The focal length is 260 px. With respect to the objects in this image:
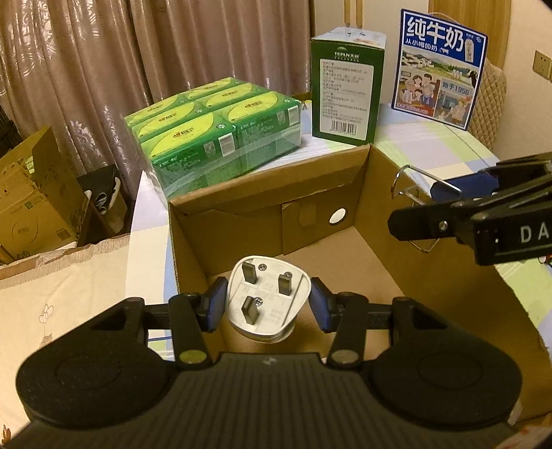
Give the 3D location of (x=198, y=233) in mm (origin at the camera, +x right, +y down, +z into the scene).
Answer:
(-75, 8, 242)

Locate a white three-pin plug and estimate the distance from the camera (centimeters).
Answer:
(264, 304), 13.4 centimeters

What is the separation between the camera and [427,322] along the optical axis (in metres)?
0.077

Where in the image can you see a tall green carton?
(346, 92)

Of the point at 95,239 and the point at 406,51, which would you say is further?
the point at 95,239

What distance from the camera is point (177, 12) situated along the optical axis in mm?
835

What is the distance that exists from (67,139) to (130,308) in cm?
158.5

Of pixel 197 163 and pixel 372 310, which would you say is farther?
pixel 197 163

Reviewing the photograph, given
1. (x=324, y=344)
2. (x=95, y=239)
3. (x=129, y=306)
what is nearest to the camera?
(x=129, y=306)

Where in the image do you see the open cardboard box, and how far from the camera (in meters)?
[433,269], 0.213 meters

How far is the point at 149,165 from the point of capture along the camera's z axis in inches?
12.84

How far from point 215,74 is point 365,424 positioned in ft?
4.697

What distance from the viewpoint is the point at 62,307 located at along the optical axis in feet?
1.757

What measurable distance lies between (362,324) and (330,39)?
0.431 metres

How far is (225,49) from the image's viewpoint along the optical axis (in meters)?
1.050

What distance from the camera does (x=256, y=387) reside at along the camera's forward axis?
0.051 m

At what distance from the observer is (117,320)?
0.250 ft

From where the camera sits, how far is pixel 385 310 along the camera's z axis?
0.090 metres

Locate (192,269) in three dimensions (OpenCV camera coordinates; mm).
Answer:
(-74, 40, 220)

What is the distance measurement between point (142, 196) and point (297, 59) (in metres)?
1.224
